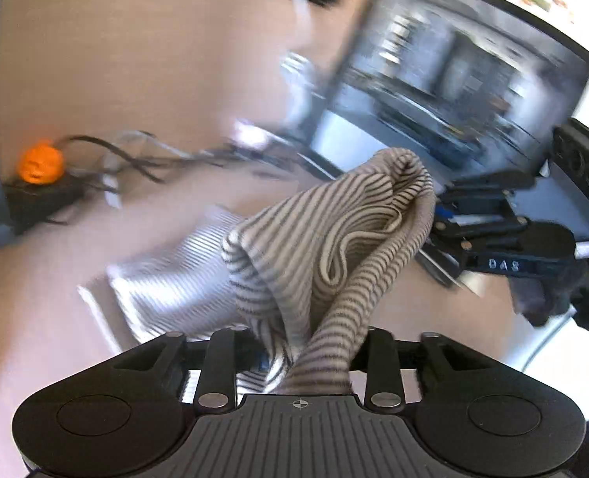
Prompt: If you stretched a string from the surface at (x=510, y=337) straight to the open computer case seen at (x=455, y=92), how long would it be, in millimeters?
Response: 400 millimeters

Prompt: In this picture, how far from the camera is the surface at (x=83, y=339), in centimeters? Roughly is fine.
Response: 20 centimeters

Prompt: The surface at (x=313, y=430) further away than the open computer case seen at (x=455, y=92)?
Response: nope

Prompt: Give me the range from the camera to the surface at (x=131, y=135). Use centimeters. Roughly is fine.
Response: 32 centimeters

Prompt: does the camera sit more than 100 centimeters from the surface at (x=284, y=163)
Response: nope

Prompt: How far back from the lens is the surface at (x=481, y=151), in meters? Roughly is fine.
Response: 0.39 meters

